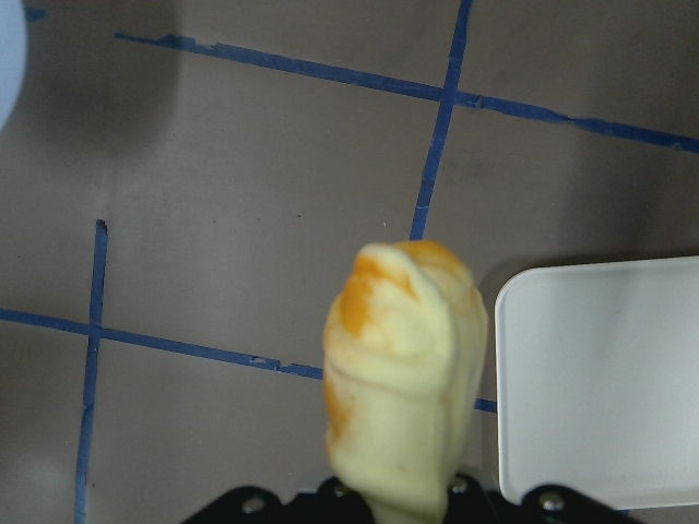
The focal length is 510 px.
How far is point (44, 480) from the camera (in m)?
0.46
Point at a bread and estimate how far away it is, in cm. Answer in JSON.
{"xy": [404, 338], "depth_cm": 15.0}
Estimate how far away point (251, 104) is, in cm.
37.9
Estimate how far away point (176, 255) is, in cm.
40.7
